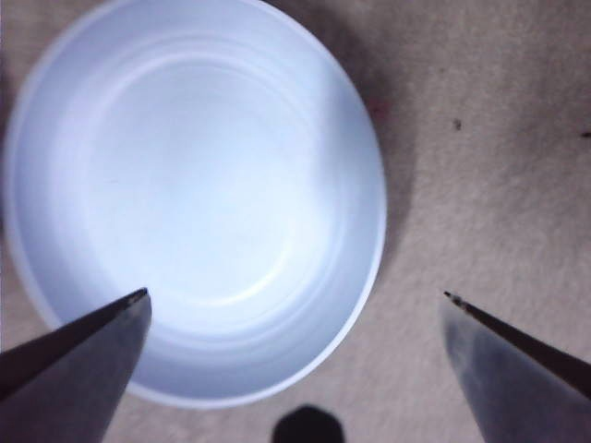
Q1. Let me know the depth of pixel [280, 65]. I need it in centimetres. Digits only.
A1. 20.5

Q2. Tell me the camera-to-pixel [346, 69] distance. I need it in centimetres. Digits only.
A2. 19.9

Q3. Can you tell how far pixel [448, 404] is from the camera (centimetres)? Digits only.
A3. 21.2

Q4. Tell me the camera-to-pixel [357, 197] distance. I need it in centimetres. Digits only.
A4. 20.6

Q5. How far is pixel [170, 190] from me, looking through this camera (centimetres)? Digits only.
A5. 22.9

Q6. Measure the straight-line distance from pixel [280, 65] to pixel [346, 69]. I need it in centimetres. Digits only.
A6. 3.3

